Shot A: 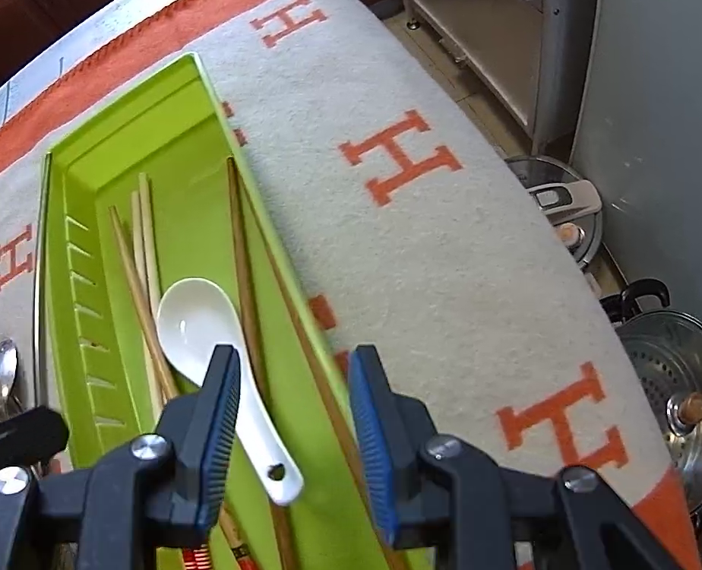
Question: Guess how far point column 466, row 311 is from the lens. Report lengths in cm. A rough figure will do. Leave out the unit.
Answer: 19

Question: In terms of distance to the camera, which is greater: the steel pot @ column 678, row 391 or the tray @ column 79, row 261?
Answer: steel pot

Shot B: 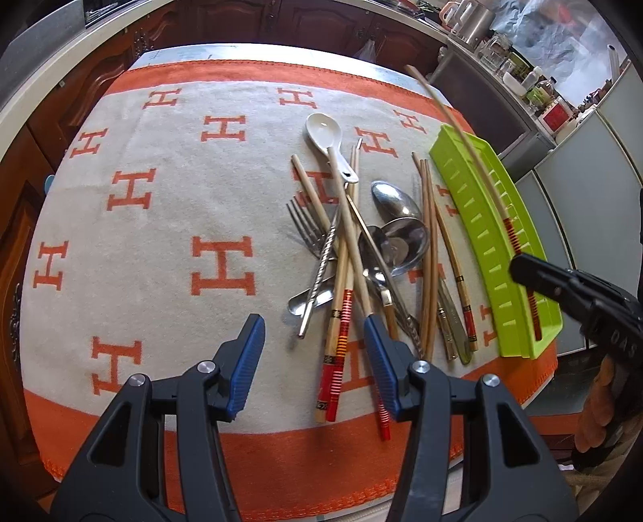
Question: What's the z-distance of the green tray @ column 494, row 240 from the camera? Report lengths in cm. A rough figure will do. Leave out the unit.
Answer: 21

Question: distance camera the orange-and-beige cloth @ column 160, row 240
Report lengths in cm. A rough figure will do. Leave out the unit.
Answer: 16

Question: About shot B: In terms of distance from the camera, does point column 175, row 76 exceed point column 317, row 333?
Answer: Yes.

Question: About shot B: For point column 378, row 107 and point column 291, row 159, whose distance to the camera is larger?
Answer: point column 378, row 107

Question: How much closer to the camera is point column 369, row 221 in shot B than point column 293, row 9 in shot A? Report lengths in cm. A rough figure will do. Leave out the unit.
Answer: 7

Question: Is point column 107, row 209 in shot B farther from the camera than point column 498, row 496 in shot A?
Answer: Yes.

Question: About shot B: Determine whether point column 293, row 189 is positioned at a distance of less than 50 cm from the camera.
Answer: Yes.

